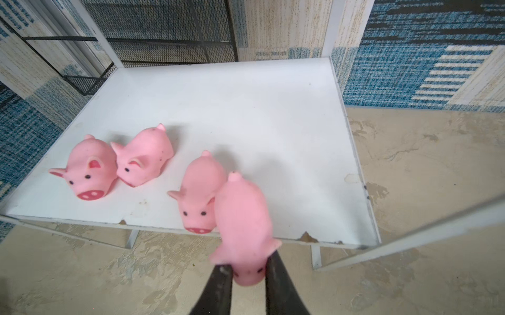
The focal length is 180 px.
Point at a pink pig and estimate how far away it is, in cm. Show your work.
Location: (90, 175)
Edges: (71, 151), (109, 189)
Span in the image = sqrt((109 - 71)^2 + (189 - 151)^2) = 54 px
Actual span: about 4.0 cm
Distance from the camera = focal length * actual span / span in the image = 180 * 4.0 / 54 = 13.3 cm
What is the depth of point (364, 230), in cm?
11.0
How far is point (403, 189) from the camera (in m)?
0.28
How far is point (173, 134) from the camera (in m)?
0.17
